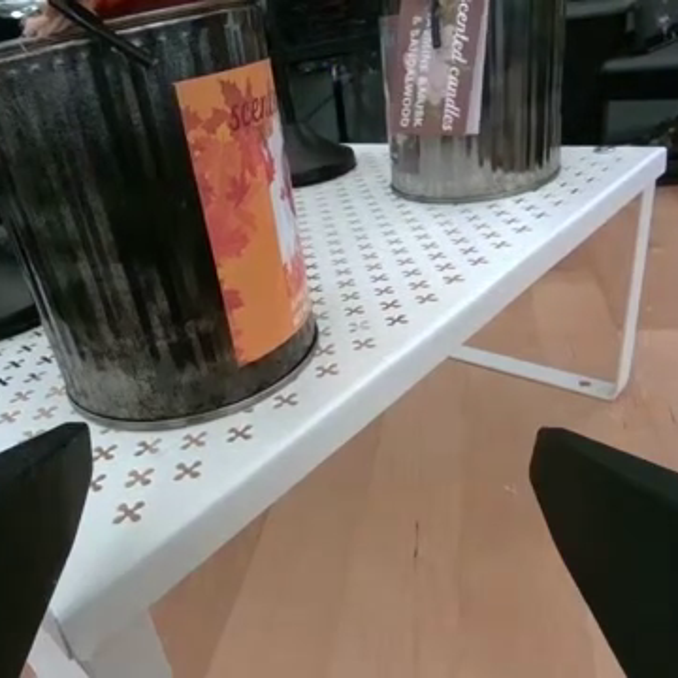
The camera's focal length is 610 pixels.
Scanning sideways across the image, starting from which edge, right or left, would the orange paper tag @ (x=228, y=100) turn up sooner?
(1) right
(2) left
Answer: 2
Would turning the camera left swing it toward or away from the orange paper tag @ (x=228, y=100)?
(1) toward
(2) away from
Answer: 1
